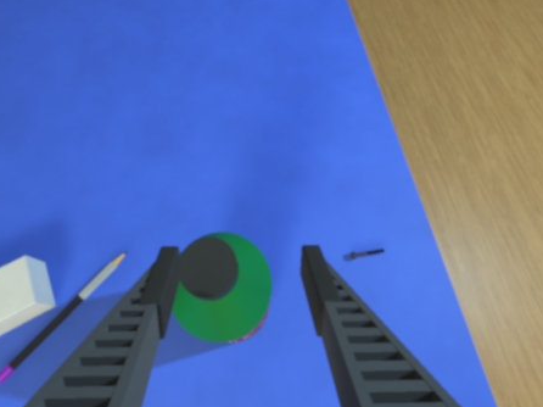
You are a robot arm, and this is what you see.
| the bottle distance from viewpoint | 16.6 cm |
| Euclidean distance to the pencil from fingertips | 27.3 cm |
| left-right and up-down from the tool axis to the bottle | 1.3 cm to the left, 2.6 cm down |
| gripper advance to level with the bolt | 17.0 cm |
| axial distance tip to pixel column 387, row 160 | 25.0 cm |
| hand lateral shift for the bolt | 12.5 cm to the right |
| shift to point the jaws at pixel column 0, row 333 | 22.6 cm to the left, 16.9 cm down |
